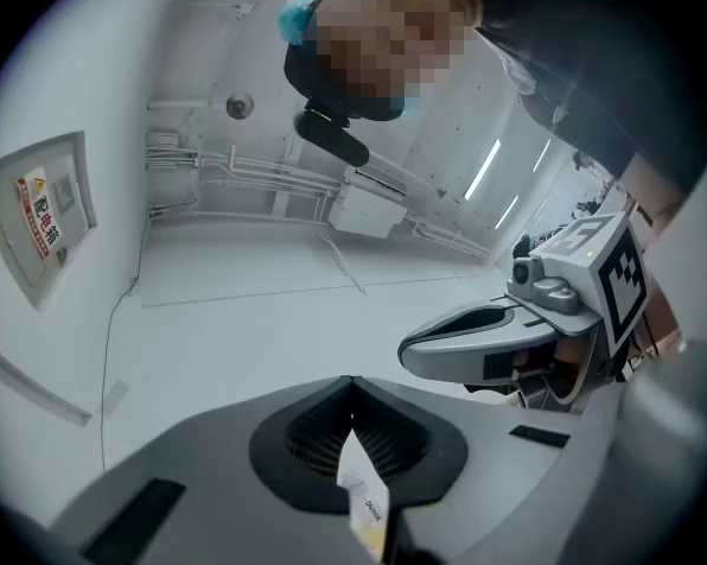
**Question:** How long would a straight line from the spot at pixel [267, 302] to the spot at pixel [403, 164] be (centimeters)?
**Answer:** 268.0 cm.

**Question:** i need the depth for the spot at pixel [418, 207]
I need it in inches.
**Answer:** 121.7 in.

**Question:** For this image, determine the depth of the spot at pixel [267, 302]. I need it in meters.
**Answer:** 1.138 m.

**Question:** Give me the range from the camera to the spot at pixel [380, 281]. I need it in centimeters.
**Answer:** 189.4 cm.

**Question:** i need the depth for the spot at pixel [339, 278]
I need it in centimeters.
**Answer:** 166.1 cm.

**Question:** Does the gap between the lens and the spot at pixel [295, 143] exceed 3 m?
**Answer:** No.

